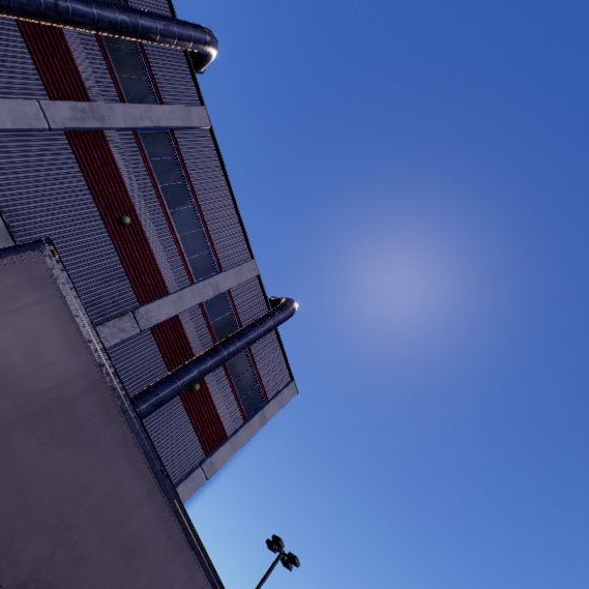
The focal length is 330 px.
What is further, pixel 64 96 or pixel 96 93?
pixel 96 93

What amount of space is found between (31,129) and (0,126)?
2.81ft

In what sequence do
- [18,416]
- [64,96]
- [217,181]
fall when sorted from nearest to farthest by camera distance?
1. [18,416]
2. [64,96]
3. [217,181]

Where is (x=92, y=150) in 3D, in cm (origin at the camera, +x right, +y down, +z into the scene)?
(-800, -560, 1294)

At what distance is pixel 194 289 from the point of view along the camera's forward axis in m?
15.7

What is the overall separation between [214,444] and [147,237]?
1047 centimetres

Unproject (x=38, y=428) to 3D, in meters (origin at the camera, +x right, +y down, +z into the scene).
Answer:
(-4.11, 2.13, 5.05)

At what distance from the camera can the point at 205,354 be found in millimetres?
14281

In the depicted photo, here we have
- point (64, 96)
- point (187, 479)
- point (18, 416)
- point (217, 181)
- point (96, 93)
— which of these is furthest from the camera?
point (217, 181)

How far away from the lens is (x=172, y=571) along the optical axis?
6372mm

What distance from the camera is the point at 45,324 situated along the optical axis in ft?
17.3

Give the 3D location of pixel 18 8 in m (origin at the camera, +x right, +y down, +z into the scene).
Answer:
(-8.46, -8.64, 10.13)

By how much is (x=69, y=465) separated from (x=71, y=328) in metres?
2.28

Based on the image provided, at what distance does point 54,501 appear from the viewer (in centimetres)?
509

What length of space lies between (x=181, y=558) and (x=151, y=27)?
57.8ft

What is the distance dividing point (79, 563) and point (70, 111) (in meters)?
14.1

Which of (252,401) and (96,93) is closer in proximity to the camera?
(96,93)

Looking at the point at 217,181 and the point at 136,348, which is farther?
the point at 217,181

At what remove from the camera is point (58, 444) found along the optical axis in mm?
5216

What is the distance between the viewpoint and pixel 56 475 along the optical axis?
5.15 m

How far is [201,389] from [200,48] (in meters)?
15.9

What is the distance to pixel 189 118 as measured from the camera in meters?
16.2

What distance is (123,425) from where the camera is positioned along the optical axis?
6.00 m
